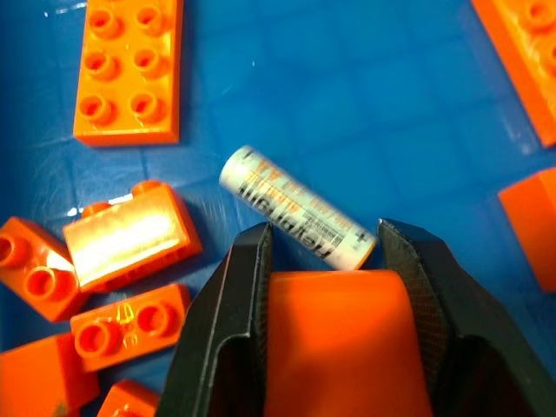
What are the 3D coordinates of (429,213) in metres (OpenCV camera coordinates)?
(0.047, 0.002, 0.103)

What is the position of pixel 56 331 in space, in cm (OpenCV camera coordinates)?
(-6.2, 3.5, 9.6)

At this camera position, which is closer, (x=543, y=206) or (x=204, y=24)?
(x=543, y=206)

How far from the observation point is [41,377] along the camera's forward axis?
8.0 centimetres

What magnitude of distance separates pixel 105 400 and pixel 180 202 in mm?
53

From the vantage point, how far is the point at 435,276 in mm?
72

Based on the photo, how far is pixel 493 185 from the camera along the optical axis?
0.106 meters

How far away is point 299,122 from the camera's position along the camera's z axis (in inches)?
4.41

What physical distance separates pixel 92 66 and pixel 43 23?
0.036 meters

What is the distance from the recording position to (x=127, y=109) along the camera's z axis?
0.104 metres

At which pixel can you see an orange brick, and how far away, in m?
(339, 340), 0.075 m

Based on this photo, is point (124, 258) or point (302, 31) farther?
point (302, 31)

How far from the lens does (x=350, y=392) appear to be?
7.2cm

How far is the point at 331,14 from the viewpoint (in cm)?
12.4

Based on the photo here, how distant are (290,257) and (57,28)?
4.52 inches

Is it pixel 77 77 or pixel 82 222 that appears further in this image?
pixel 77 77

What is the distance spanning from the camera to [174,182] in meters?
0.106

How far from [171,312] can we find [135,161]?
0.049m
